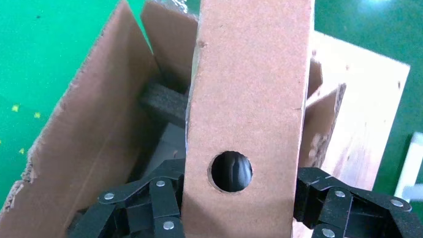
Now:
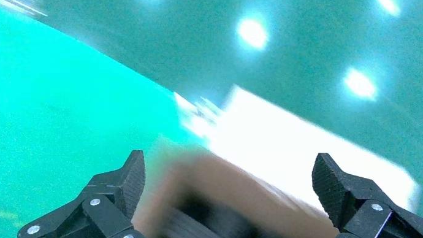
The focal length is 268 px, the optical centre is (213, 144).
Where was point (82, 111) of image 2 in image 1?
[54, 15]
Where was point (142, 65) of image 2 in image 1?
out of view
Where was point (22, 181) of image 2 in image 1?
[14, 81]
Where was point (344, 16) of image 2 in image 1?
out of view
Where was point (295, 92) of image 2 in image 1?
out of view
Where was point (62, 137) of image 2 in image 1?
[40, 40]
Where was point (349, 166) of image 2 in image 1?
[302, 46]
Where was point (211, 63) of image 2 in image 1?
out of view
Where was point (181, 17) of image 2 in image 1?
out of view
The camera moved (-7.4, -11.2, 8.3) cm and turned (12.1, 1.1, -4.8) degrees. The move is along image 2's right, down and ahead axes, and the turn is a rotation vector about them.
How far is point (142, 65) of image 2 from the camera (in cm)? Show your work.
In image 1: out of view, so can't triangulate
Estimated depth ~ 57.9 cm
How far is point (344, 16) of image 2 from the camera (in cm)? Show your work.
In image 1: out of view, so can't triangulate
Estimated depth ~ 61.1 cm
